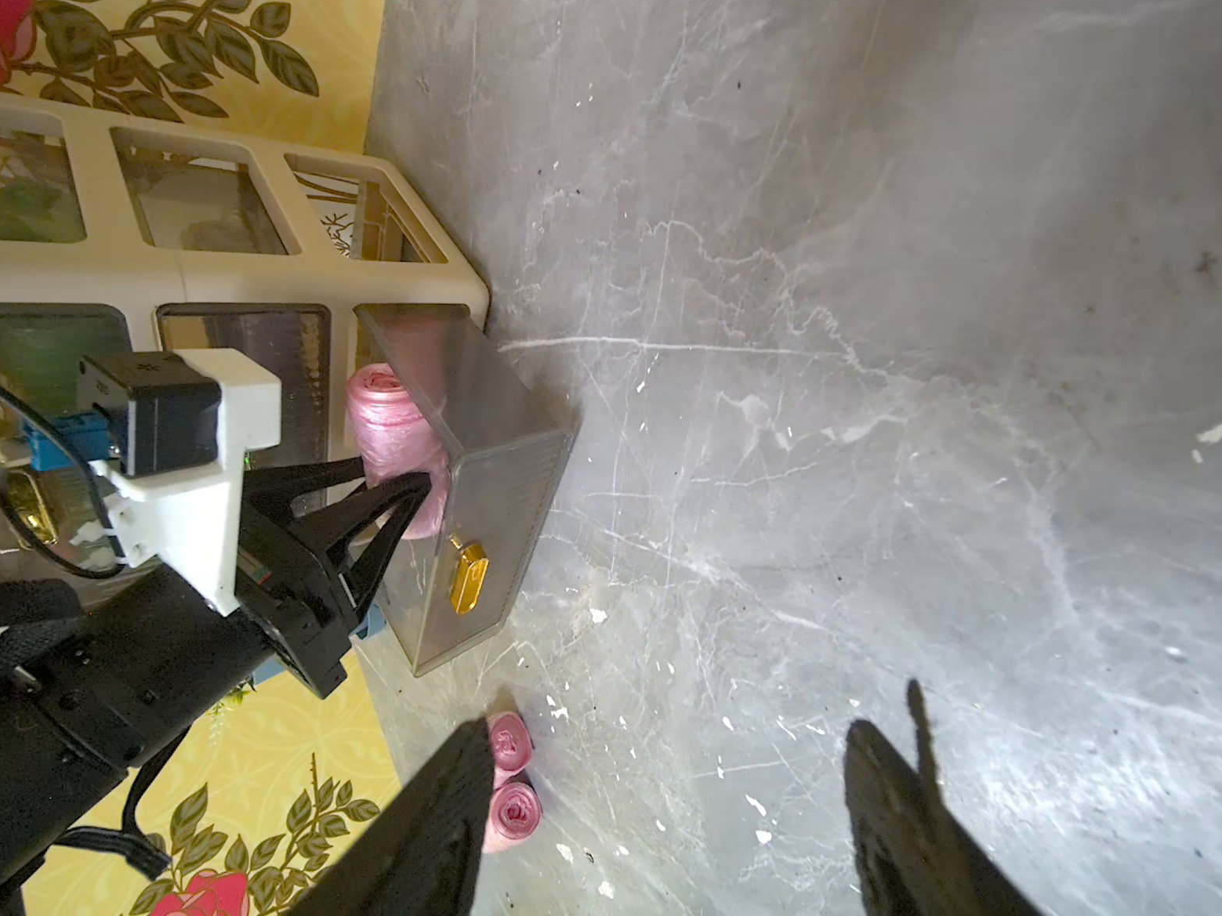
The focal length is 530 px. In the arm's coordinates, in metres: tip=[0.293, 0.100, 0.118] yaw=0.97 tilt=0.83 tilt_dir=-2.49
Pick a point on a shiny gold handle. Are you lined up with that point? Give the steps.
Shiny gold handle: at (473, 558)
Spot straight below the gripper: (908, 555)
Gap right in the image ~ -0.196 m
Gap up in the image ~ -0.047 m
Image right, in the arm's axes = (cos(yaw), sin(yaw)) = (cos(0.97), sin(0.97)) = (0.565, 0.825)
Image up, in the arm's axes = (-sin(yaw), cos(yaw)) = (-0.825, 0.565)
Move = gap right * image right + gap up * image up = -0.196 * (0.565, 0.825) + (-0.047) * (-0.825, 0.565) = (-0.072, -0.188) m
New position = tip + move = (0.293, 0.100) + (-0.072, -0.188) = (0.221, -0.088) m
Length of the move = sqrt((-0.072)**2 + (-0.188)**2) = 0.201 m
Lined up (within 0.02 m)? 0.201 >= 0.02, so no
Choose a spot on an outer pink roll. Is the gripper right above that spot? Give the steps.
Outer pink roll: at (505, 725)
Spot straight below the gripper: (908, 555)
Gap right in the image ~ -0.260 m
Gap up in the image ~ -0.205 m
Image right, in the arm's axes = (cos(yaw), sin(yaw)) = (cos(0.97), sin(0.97)) = (0.565, 0.825)
Image up, in the arm's axes = (-sin(yaw), cos(yaw)) = (-0.825, 0.565)
Move = gap right * image right + gap up * image up = -0.260 * (0.565, 0.825) + (-0.205) * (-0.825, 0.565) = (0.022, -0.330) m
New position = tip + move = (0.293, 0.100) + (0.022, -0.330) = (0.315, -0.230) m
Length of the move = sqrt(0.022**2 + (-0.330)**2) = 0.331 m
Lined up (within 0.02 m)? 0.331 >= 0.02, so no
